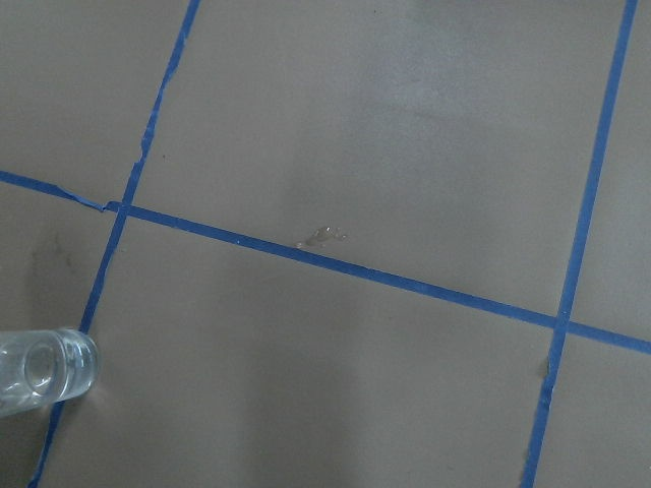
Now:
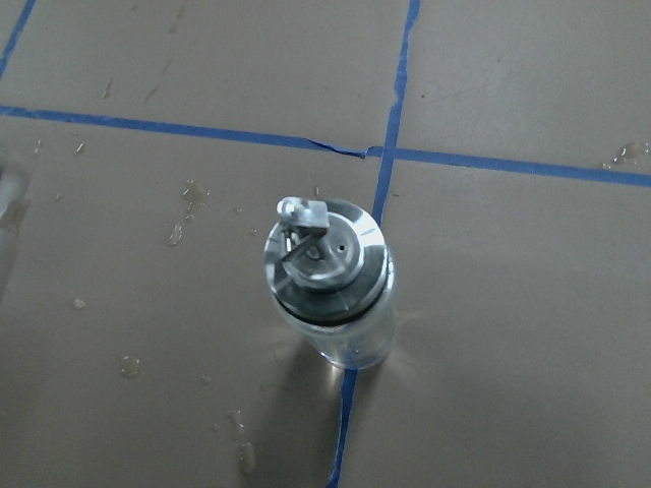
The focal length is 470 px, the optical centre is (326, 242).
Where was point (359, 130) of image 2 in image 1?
[103, 184]
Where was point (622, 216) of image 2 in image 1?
[299, 293]
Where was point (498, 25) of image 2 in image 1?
[246, 90]
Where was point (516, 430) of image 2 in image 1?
[173, 458]
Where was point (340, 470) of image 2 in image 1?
[40, 473]
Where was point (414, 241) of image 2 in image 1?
[129, 295]
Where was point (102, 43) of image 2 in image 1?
out of view
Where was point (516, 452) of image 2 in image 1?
[170, 474]
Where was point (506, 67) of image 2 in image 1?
[242, 136]
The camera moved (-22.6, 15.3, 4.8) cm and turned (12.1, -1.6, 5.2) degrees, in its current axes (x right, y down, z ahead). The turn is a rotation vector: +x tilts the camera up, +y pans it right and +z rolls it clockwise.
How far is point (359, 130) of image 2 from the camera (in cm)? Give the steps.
Same point in image 1: (103, 184)
Lens distortion: small
Without the rotation = (103, 184) rotated by (-12.1, 1.6, -5.2) degrees = (119, 303)
Disparity in x = 119 - 359 = -240 px
Pixels from centre = 119 - 326 = -207 px
Depth = (focal length × move right - pixels from centre × move ahead) / disparity = (470 × (-22.6) - (-207) × 4.8) / (-240) = (-10622 - (-993.6)) / (-240) = -9628.4 / (-240) = 40.1 cm
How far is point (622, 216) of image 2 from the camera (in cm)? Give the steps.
Same point in image 1: (299, 293)
Lens distortion: small
Without the rotation = (299, 293) rotated by (-12.1, 1.6, -5.2) degrees = (321, 399)
Disparity in x = 321 - 622 = -301 px
Pixels from centre = 321 - 326 = -5 px
Depth = (focal length × move right - pixels from centre × move ahead) / disparity = (470 × (-22.6) - (-5) × 4.8) / (-301) = (-10622 - (-24)) / (-301) = -10598 / (-301) = 35.2 cm
